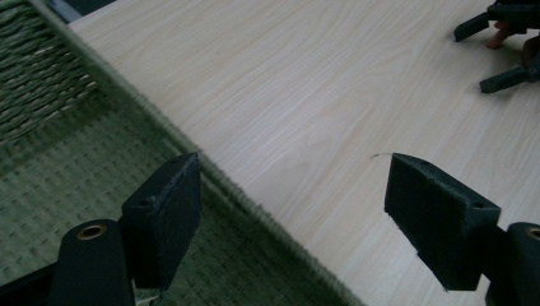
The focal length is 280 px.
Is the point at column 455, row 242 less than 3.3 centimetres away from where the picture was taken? no
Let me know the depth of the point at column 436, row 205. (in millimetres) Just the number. 77
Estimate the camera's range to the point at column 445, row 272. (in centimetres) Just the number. 7.4
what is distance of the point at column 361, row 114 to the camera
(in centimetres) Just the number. 32.5
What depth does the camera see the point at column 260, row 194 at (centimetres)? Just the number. 27.1
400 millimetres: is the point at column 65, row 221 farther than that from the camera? no
